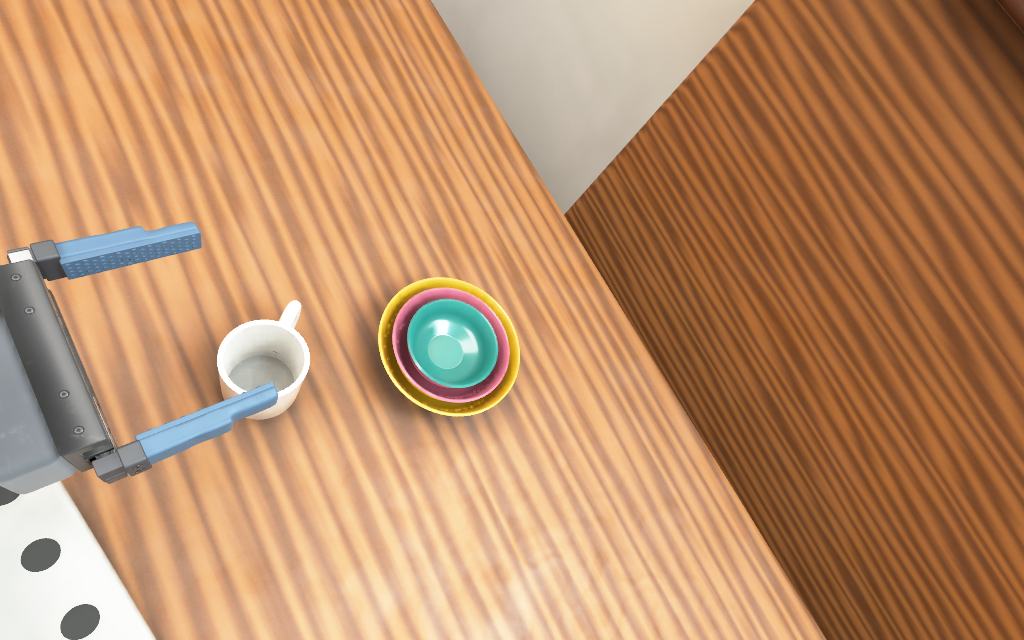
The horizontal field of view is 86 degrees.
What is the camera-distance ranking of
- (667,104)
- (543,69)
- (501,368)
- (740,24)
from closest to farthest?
1. (501,368)
2. (740,24)
3. (667,104)
4. (543,69)

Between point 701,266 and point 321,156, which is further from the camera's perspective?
point 701,266

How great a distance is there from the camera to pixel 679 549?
618 millimetres

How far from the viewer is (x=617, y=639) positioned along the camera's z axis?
545 mm

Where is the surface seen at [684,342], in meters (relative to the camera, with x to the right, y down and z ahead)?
(0.260, 0.034, 0.821)

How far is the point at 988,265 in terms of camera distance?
0.51 m

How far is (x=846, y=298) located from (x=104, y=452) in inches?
27.15

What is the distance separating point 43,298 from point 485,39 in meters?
1.18

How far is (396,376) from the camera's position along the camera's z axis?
539 millimetres

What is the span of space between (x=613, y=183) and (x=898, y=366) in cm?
43.6

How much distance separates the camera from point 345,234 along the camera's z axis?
0.60 m

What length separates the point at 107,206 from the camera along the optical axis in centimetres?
50.7

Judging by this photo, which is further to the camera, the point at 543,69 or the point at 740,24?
the point at 543,69

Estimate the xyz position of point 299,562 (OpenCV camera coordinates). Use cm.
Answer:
(-17.8, 20.3, 45.7)

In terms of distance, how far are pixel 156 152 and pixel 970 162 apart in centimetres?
77.7

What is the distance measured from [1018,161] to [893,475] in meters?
0.37

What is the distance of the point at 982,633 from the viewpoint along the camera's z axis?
0.63 m

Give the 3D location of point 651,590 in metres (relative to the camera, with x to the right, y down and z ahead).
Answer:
(0.149, 0.289, 0.583)

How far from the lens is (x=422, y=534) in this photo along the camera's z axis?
0.51 meters

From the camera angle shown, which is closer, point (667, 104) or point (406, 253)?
point (406, 253)

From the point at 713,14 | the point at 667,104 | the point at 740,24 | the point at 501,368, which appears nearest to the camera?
the point at 501,368

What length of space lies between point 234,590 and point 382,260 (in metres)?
0.34

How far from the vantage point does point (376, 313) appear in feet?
1.90
